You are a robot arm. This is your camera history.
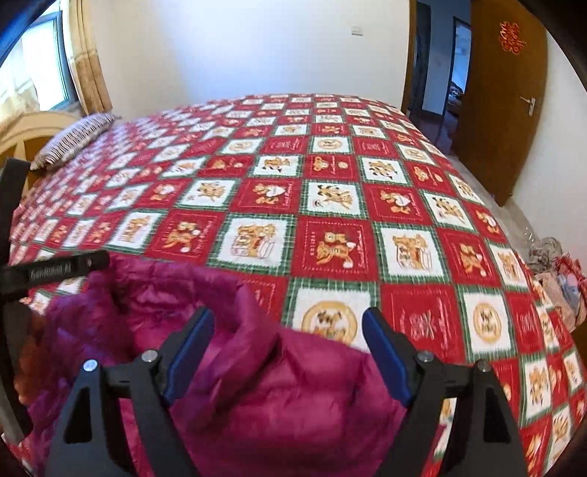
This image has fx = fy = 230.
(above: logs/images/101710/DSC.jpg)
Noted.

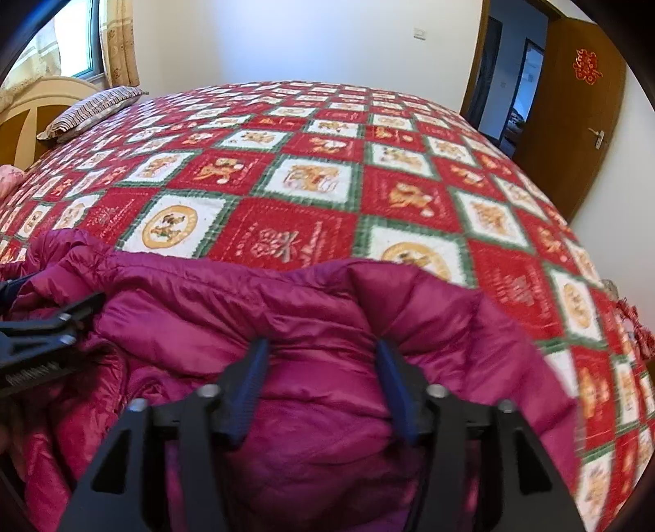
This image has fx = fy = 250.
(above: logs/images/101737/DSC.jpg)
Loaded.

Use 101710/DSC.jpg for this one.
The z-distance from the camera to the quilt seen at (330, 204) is 31.2cm.
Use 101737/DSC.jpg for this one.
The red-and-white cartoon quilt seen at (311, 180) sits 22.2cm from the camera.
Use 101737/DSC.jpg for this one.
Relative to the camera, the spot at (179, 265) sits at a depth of 12.5cm.
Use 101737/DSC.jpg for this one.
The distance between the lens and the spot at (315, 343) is 11.0cm.
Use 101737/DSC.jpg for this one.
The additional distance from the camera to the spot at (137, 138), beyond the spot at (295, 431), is 26.3cm.
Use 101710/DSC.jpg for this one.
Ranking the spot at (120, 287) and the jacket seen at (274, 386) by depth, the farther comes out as the spot at (120, 287).
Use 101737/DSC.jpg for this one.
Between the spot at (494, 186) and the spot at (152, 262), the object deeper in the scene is the spot at (494, 186).
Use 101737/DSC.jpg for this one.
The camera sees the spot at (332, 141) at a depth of 29.6cm.
